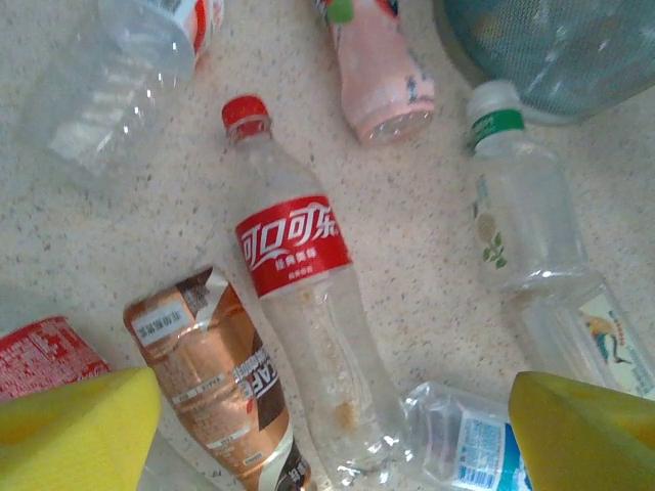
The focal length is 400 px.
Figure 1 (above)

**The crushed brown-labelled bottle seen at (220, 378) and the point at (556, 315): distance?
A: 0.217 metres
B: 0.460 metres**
A

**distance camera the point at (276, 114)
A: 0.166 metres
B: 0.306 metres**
B

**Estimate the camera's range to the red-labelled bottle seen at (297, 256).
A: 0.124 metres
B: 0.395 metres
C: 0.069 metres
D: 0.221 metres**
D

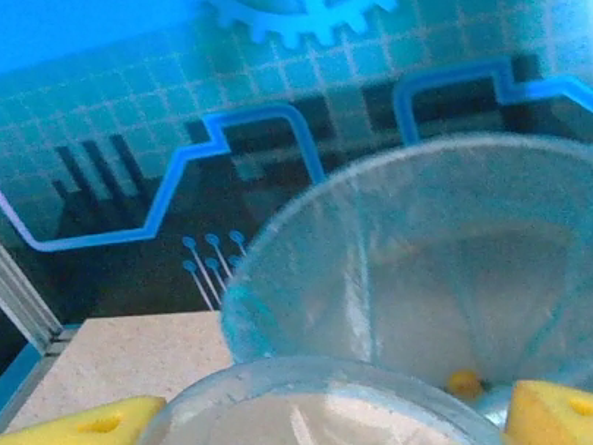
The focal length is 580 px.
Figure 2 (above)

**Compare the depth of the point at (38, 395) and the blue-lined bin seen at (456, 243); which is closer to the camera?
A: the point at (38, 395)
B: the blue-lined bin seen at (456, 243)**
B

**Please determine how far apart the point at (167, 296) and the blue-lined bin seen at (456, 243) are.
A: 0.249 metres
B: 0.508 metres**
B

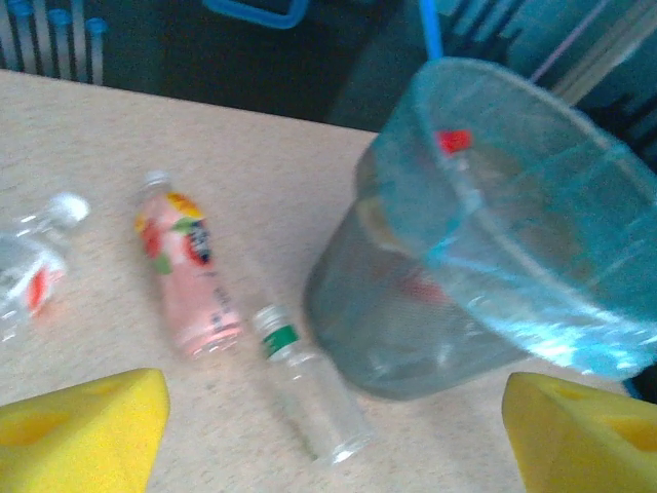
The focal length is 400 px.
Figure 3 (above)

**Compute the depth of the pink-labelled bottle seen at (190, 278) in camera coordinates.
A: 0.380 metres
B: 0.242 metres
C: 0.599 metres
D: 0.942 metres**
A

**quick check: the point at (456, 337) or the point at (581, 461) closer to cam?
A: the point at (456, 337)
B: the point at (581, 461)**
B

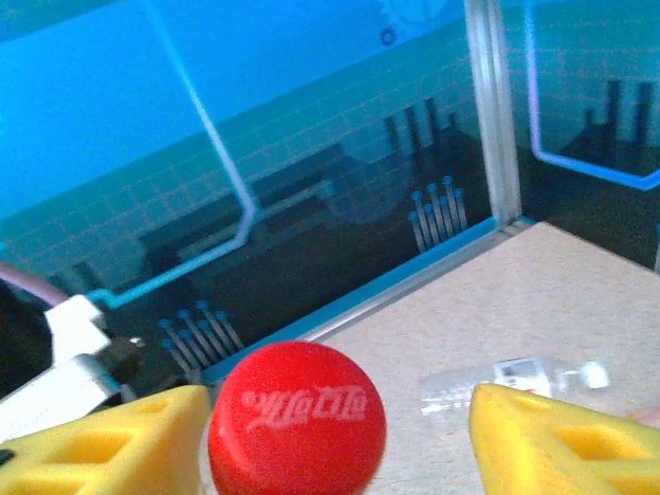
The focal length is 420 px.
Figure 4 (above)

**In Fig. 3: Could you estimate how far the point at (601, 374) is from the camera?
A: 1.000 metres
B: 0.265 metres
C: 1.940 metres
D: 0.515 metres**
B

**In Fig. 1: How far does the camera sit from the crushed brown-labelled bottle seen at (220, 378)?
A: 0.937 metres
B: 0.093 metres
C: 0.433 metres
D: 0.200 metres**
D

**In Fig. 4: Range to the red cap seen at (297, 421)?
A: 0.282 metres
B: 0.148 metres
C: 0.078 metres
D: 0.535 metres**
C

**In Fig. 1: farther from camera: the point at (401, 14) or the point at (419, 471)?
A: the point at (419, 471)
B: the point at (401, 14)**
B

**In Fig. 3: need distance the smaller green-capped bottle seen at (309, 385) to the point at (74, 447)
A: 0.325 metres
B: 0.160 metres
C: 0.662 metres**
A

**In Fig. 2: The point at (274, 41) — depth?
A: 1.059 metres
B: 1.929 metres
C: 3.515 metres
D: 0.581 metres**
D

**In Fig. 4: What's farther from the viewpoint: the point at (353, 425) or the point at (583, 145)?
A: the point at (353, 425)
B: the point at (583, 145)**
B

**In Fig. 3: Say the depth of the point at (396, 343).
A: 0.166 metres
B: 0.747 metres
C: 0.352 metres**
C

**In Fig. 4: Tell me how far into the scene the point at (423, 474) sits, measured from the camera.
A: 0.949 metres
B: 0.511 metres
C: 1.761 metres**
B

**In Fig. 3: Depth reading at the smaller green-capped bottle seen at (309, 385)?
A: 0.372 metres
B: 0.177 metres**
A

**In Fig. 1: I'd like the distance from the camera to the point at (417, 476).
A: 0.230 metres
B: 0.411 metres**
A

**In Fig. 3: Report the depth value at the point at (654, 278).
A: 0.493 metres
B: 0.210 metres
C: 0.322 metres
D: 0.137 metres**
C

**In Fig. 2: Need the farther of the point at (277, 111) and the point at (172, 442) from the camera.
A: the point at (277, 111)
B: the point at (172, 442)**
A

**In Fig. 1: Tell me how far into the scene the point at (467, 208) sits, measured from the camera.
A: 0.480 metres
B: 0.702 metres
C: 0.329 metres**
C

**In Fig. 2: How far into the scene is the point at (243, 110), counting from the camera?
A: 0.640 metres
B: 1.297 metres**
A

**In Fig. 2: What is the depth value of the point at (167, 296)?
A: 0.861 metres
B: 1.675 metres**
A

